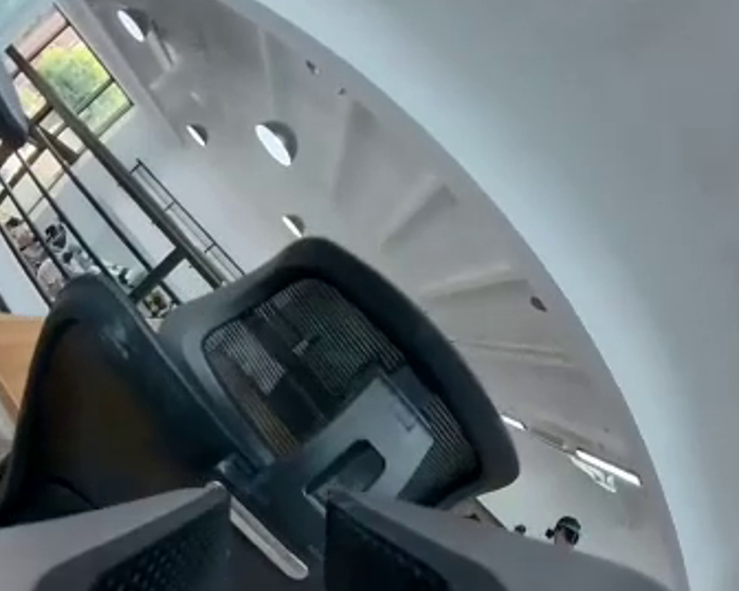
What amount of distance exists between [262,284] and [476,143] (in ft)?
5.707

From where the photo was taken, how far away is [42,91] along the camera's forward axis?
4.206 feet

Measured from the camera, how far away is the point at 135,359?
206 mm

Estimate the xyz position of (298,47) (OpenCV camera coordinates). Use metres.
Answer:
(-0.330, -1.439, 1.672)

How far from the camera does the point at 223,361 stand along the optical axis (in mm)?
254

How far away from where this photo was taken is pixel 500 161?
171.6 centimetres

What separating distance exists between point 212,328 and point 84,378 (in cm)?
12.3

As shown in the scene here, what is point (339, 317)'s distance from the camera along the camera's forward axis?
0.277 m

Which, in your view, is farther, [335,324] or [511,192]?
[511,192]

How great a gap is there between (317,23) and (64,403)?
2.126 metres

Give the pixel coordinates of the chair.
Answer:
[333, 354]

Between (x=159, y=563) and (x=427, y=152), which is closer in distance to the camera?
(x=159, y=563)

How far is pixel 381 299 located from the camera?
274 mm

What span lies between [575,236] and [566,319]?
0.449 meters

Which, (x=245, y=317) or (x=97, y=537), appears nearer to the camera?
(x=97, y=537)

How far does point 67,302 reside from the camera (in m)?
0.204

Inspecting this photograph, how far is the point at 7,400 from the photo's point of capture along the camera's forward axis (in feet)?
0.837

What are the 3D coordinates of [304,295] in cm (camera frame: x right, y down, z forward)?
(-5.5, 0.0, 28.0)
